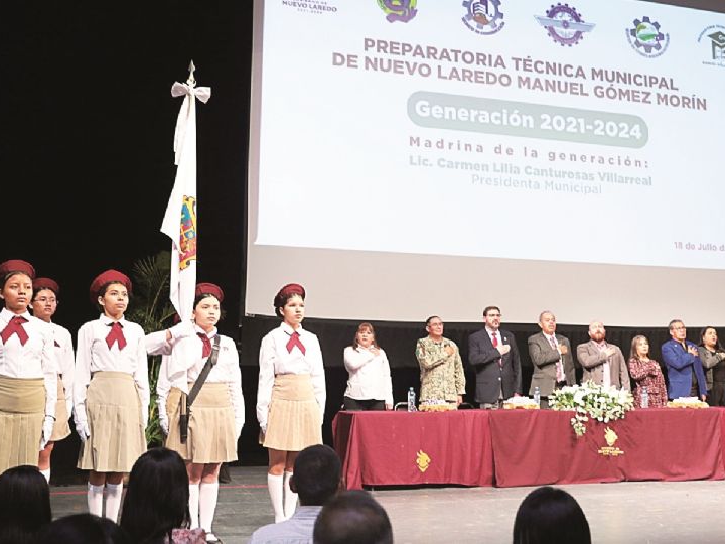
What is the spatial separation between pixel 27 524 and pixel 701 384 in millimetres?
6813

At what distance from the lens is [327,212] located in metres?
7.08

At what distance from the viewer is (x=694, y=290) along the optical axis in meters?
8.01

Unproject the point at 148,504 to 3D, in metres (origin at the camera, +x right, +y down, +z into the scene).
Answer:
(-0.50, 0.55, 2.07)

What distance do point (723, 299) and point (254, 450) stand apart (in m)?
4.62

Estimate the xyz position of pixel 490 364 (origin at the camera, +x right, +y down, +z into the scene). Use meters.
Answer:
(1.07, 0.77, 7.26)

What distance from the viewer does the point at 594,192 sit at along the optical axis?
7723mm

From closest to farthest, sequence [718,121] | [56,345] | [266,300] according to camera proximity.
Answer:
[56,345] < [266,300] < [718,121]

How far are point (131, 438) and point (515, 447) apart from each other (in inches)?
130

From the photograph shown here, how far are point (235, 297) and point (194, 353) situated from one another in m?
3.39

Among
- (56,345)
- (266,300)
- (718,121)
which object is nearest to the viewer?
(56,345)

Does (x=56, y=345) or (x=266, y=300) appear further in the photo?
(x=266, y=300)

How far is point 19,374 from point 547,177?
16.2 ft

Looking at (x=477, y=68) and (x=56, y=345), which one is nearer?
(x=56, y=345)

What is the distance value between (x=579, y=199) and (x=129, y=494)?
6.21 m

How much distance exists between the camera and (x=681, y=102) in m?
8.08

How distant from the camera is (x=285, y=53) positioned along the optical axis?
7076 mm

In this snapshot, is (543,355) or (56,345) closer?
(56,345)

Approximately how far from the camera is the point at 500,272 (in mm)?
7518

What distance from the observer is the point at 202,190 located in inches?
307

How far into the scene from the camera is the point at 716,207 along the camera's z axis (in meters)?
8.07

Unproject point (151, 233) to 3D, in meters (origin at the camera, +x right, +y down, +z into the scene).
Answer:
(-1.85, -0.34, 7.74)

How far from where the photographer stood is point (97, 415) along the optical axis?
13.6ft
